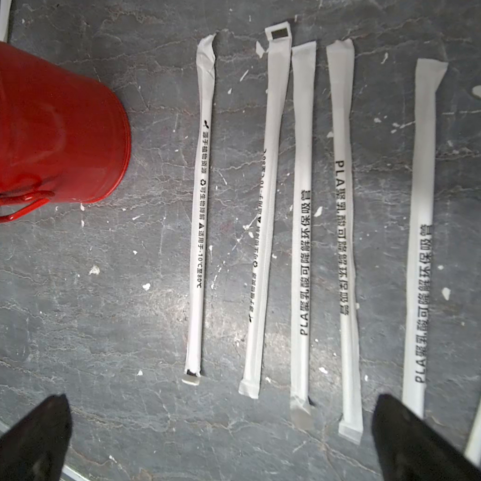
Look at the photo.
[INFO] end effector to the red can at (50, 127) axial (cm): 11.9
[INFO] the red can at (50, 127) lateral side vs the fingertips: left
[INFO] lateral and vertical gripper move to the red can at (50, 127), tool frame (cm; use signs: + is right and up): -10.0, 5.7
